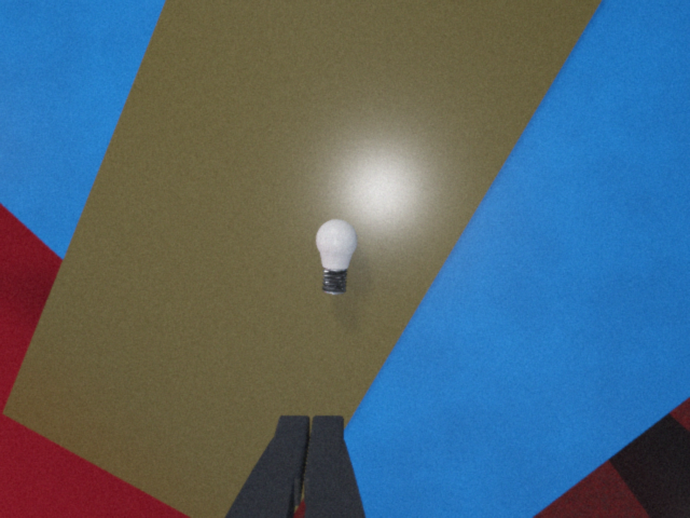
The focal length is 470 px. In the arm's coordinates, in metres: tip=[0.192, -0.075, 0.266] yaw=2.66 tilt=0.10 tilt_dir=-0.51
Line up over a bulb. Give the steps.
Bulb: pixel (335, 254)
Spot straight below the gripper: (362, 271)
Error right in the image ≈ -0.016 m
Error up in the image ≈ 0.017 m
Image right, in the arm's axes = (cos(yaw), sin(yaw)) = (cos(2.66), sin(2.66)) = (-0.886, 0.463)
Image up, in the arm's axes = (-sin(yaw), cos(yaw)) = (-0.463, -0.886)
Move = error right × image right + error up × image up = -0.016 × (-0.886, 0.463) + 0.017 × (-0.463, -0.886) = (0.006, -0.022) m
Goal = tip + move = (0.192, -0.075) + (0.006, -0.022) = (0.198, -0.097) m
Length of the move = √(0.006² + (-0.022)²) = 0.023 m
Lined up before moving (within 0.02 m)? 0.023 ≥ 0.02, so no
